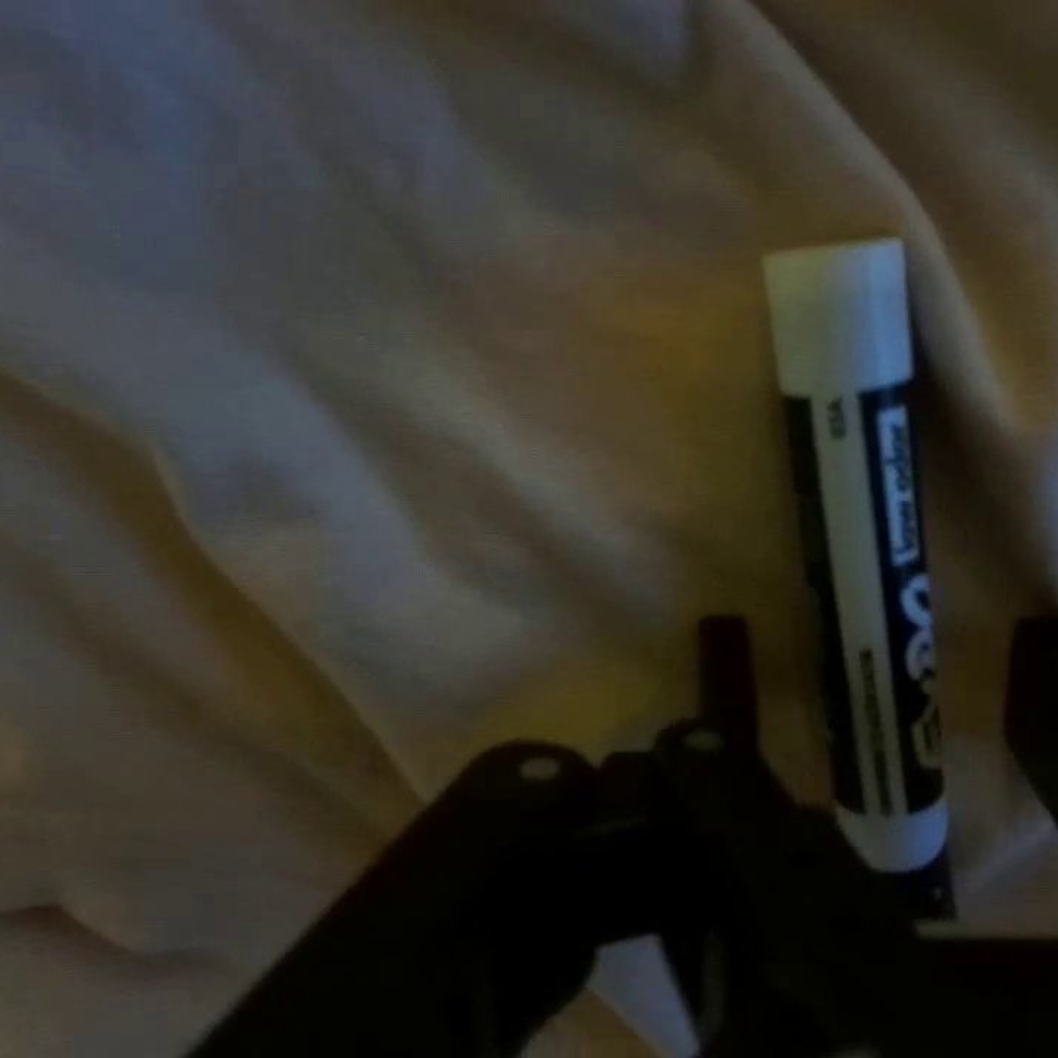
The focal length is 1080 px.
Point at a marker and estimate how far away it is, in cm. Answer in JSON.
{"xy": [838, 284], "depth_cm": 14.1}
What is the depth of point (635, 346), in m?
0.155
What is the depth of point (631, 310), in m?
0.155
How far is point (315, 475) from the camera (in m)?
0.159
